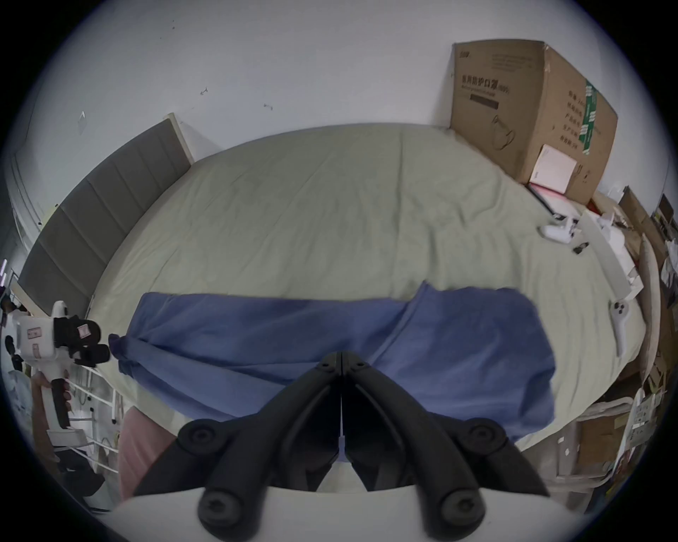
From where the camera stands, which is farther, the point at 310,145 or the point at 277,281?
the point at 310,145

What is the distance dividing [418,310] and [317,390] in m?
0.182

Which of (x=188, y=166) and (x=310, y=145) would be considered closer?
(x=310, y=145)

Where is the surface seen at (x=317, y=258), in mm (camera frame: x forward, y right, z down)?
(292, -31, -18)

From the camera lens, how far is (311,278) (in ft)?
0.893

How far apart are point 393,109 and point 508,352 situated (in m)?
1.047

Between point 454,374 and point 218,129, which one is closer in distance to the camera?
point 454,374

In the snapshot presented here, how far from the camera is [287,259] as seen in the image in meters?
0.299

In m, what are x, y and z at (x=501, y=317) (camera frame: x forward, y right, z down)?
(0.198, 0.208, 0.060)

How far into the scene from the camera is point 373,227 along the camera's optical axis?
0.319 meters

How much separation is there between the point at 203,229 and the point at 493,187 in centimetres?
71.3

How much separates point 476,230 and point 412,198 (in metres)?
0.137

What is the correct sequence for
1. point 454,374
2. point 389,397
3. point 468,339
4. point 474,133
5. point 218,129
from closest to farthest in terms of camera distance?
1. point 389,397
2. point 454,374
3. point 468,339
4. point 474,133
5. point 218,129

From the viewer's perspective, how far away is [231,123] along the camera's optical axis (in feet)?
2.545

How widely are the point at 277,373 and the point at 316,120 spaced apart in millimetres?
1051

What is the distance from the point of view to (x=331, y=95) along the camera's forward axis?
69.8cm

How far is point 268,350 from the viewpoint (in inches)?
8.21

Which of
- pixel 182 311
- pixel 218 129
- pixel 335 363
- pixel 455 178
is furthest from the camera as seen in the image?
pixel 218 129

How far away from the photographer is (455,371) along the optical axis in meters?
0.172

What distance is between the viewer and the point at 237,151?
76.2cm

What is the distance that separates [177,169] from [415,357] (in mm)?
1322

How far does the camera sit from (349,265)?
0.279 meters

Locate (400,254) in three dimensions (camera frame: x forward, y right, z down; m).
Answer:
(0.279, 0.088, -0.024)
